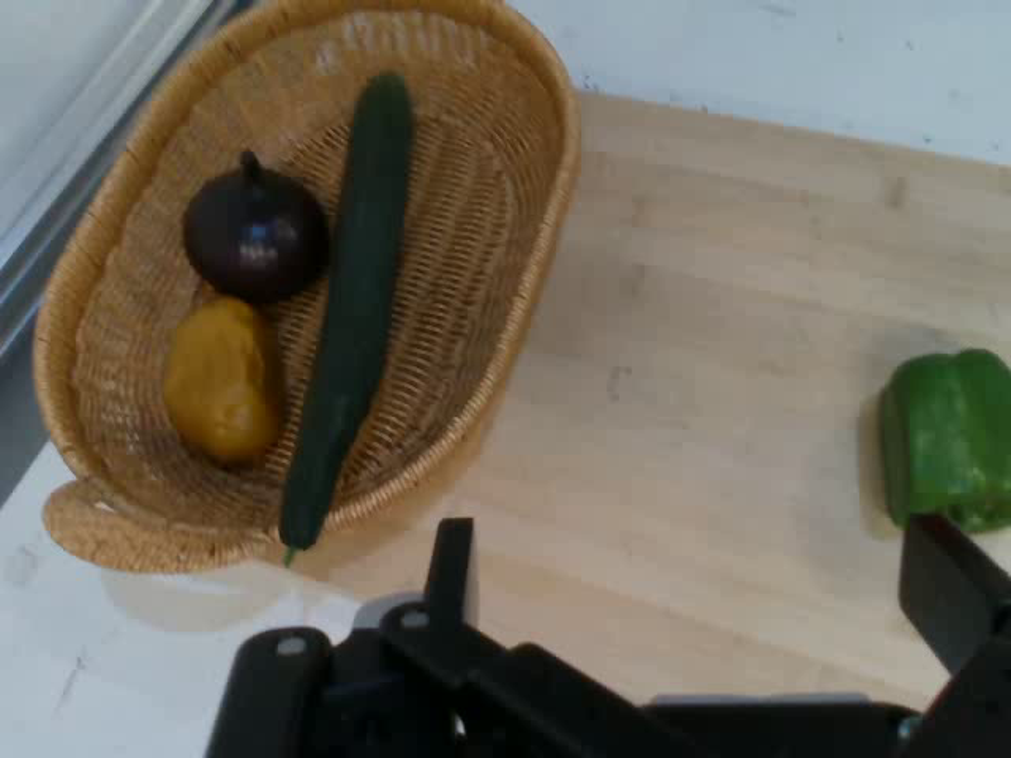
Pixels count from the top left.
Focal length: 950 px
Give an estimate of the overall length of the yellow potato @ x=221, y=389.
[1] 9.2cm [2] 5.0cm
[1]
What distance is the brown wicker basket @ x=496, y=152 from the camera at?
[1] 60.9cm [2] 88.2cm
[1]
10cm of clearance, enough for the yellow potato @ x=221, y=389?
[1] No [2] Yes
[2]
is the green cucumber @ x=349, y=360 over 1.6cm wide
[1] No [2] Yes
[2]
